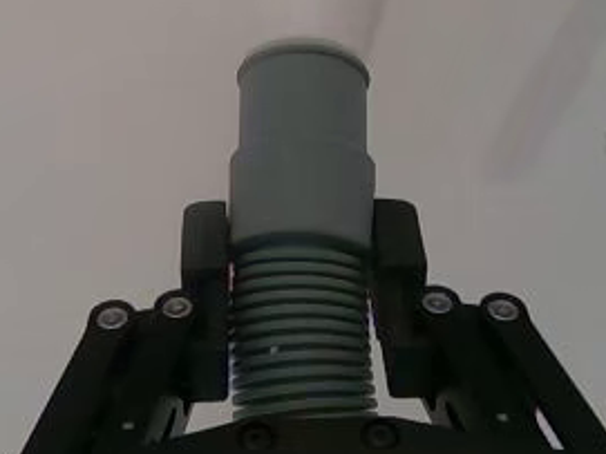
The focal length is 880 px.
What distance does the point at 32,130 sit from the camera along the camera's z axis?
0.377m

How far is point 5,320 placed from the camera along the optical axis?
0.372m

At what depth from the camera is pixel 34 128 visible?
14.87 inches

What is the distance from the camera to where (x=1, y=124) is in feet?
1.232
